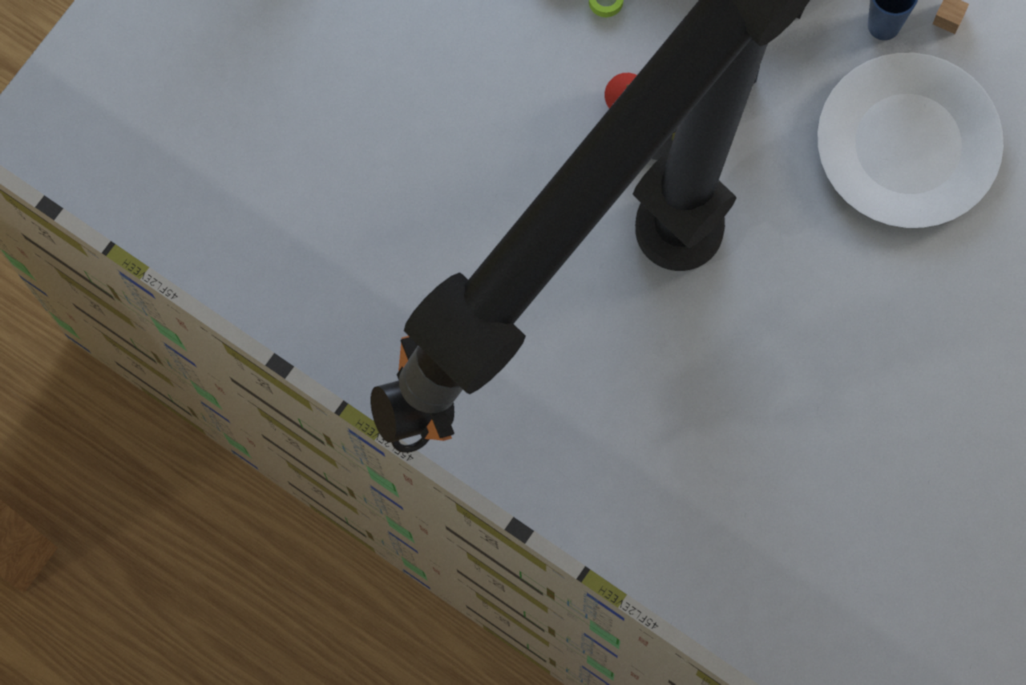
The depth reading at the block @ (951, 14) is 10.9 feet.
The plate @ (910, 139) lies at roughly 10.9 feet from the camera.
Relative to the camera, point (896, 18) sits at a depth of 10.7 feet.
